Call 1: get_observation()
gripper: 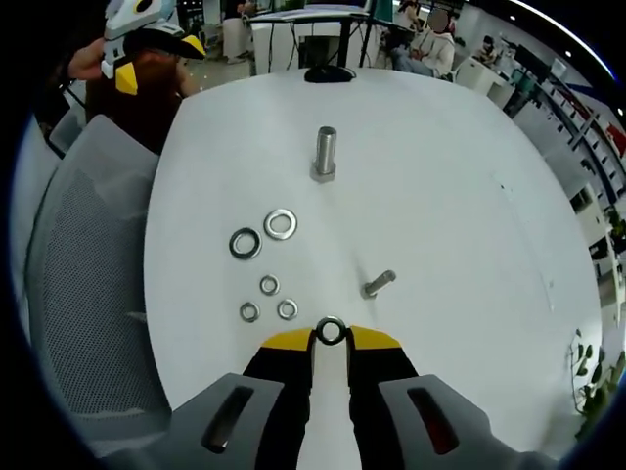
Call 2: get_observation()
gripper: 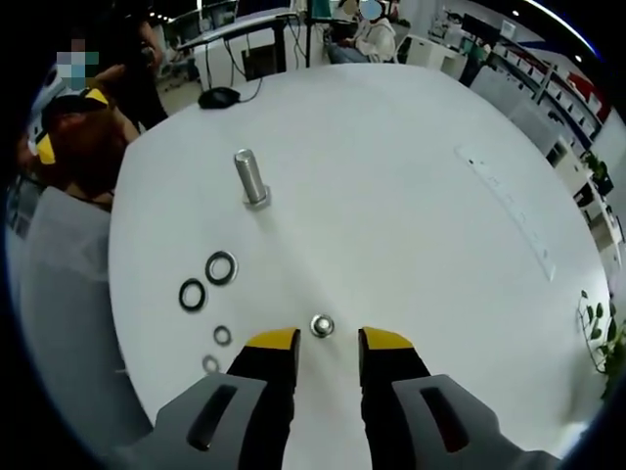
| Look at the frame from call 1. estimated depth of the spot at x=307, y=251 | 20.7 cm |
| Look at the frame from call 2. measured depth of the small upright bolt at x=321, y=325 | 16.7 cm |
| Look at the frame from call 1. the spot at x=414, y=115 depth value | 33.9 cm |
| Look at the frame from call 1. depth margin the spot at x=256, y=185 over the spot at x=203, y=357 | 8.4 cm |
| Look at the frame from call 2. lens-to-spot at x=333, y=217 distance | 21.6 cm |
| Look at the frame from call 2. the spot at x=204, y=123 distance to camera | 31.0 cm |
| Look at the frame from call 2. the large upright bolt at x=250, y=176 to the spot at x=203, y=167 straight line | 13.4 cm |
